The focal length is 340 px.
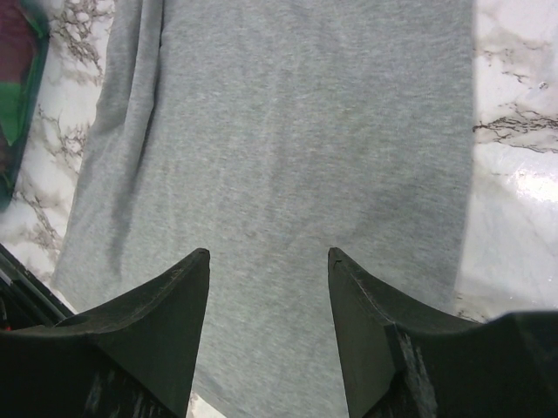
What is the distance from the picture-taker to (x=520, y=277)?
183 mm

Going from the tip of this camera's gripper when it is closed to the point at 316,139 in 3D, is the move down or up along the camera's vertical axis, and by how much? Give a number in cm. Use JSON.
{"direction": "up", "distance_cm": 6.9}

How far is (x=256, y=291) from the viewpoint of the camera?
270 millimetres

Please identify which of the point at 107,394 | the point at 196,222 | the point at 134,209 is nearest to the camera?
the point at 107,394

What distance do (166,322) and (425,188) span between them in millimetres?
167

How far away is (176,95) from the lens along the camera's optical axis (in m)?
0.312

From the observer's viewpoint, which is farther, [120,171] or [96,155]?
[96,155]

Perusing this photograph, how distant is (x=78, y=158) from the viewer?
0.397m

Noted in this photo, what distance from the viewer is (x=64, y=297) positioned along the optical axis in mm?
420

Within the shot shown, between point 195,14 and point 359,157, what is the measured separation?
19.9cm

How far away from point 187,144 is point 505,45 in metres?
0.240

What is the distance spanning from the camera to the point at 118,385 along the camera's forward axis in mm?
66

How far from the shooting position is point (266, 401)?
0.267 metres

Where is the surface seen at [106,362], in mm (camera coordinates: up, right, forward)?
(-28, -32, 61)

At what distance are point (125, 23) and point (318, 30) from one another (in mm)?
205

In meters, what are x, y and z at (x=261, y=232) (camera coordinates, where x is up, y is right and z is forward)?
(-0.017, -0.016, 0.265)

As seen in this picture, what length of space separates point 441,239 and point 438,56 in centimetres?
10.7

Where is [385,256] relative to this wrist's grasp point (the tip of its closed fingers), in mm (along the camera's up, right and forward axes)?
(-9, 72, 68)

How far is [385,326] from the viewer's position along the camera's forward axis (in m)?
0.067

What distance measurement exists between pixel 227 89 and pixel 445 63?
16.4cm

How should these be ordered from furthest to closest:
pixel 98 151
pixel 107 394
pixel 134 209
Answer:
1. pixel 98 151
2. pixel 134 209
3. pixel 107 394

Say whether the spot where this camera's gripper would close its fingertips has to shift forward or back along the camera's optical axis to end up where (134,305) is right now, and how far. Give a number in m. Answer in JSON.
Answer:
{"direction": "back", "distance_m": 0.063}

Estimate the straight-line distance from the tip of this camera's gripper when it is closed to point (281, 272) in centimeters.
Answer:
11.2

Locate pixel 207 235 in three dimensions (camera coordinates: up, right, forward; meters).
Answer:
(-0.021, -0.063, 0.294)

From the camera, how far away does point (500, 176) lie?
0.614ft

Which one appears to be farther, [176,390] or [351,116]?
[351,116]

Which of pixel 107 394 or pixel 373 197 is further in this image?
pixel 373 197
